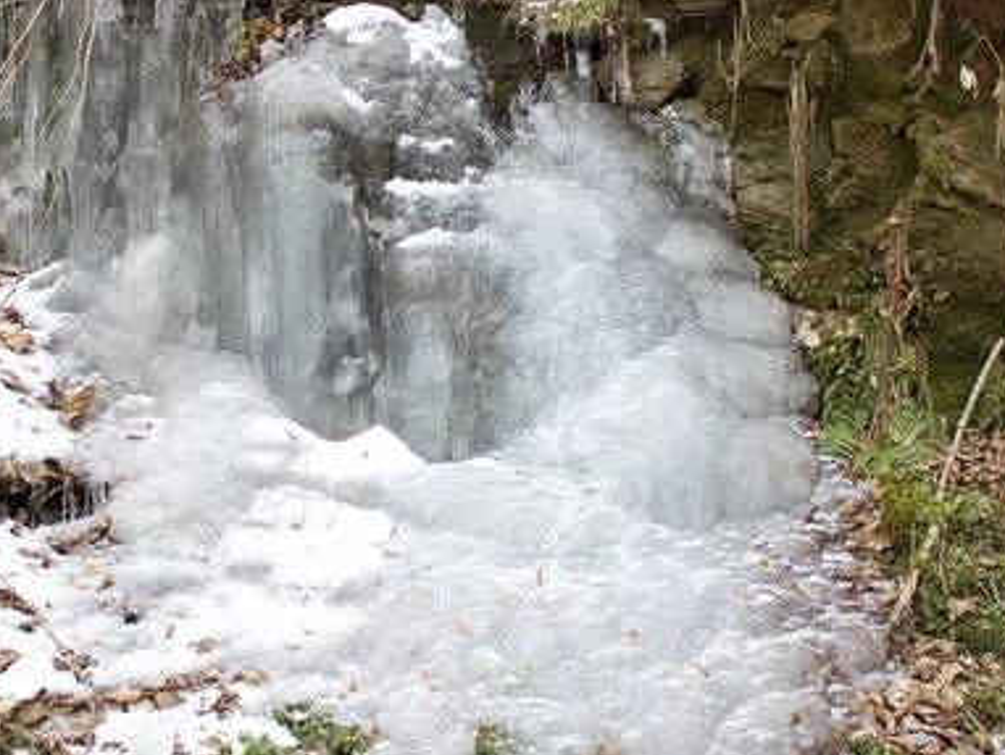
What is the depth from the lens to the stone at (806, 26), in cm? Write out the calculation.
Opposite edges: (783, 30), (835, 21)
True size across the line of sight ≈ 29.2 cm
Size in pixels = √((835 − 783)² + (30 − 21)²) = 53 px
Focal length ≈ 1120 px
Depth = focal length × true size ÷ size in pixels = 1120 × 29.2 ÷ 53 = 617.1 cm
